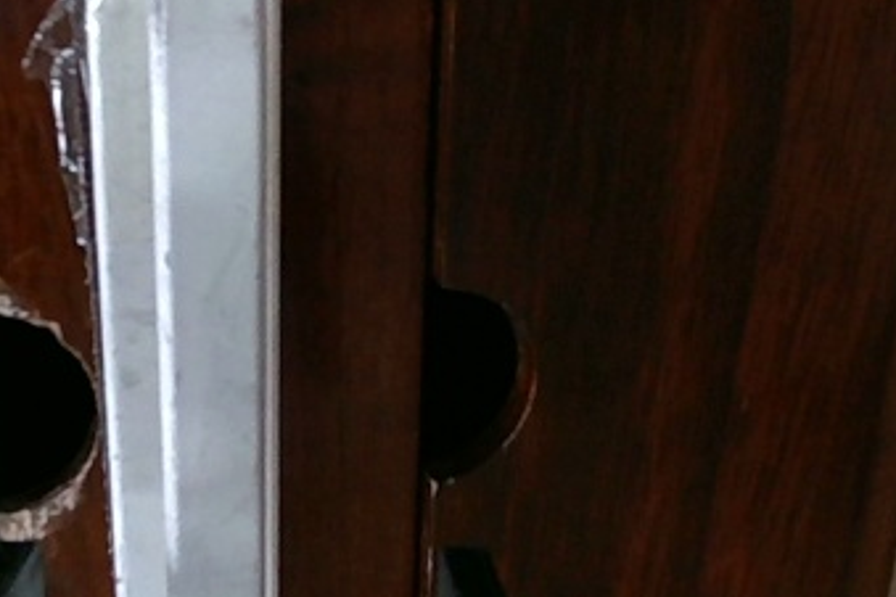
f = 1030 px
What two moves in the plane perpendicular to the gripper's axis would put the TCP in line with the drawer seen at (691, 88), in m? Move 0.082 m to the right and 0.069 m up.
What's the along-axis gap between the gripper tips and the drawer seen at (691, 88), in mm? Something like 31 mm.
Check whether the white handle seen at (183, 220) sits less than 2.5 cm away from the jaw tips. no
